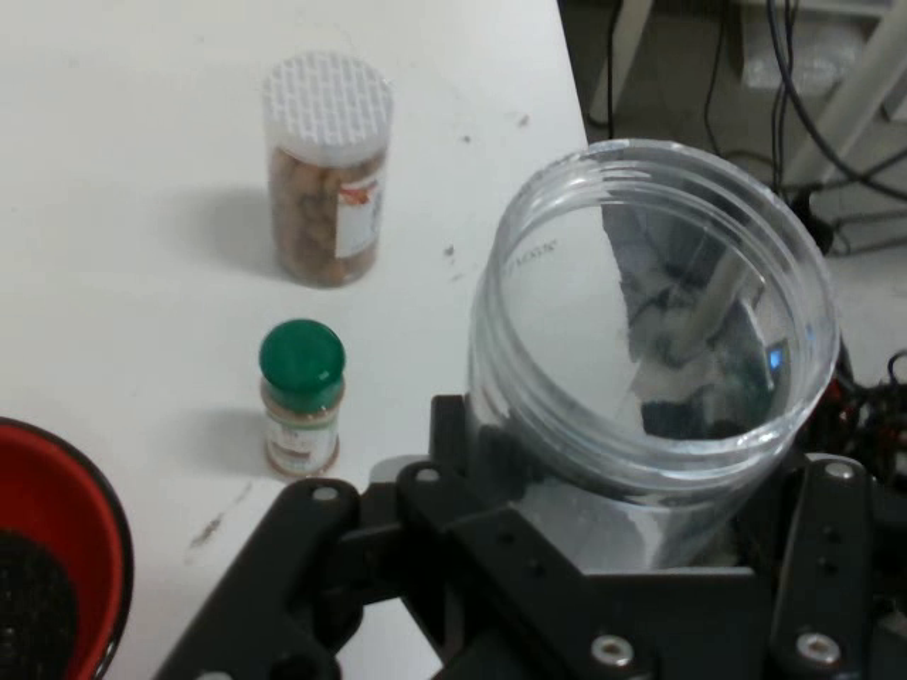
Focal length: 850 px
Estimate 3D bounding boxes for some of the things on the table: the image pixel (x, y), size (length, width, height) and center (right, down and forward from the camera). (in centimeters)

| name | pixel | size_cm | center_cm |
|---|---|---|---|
| green lid spice jar | [302, 363] | [3.6, 3.4, 10.2] | [-7.1, 3.4, 40.4] |
| plastic jar of nuts | [328, 115] | [6.0, 5.8, 12.1] | [-7.0, -8.5, 46.6] |

